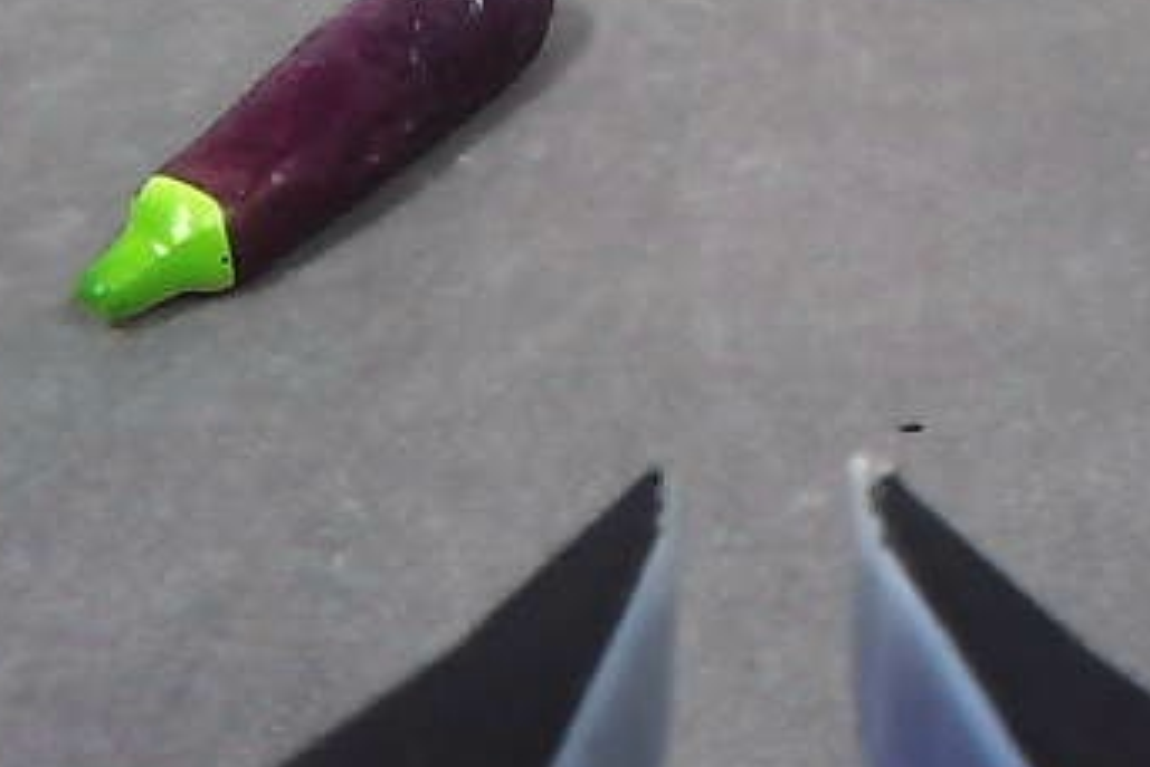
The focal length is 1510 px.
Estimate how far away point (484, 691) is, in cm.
8.8
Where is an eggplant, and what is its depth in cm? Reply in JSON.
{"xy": [430, 41], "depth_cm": 38.2}
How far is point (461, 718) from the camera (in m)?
0.09
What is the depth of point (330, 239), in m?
0.36
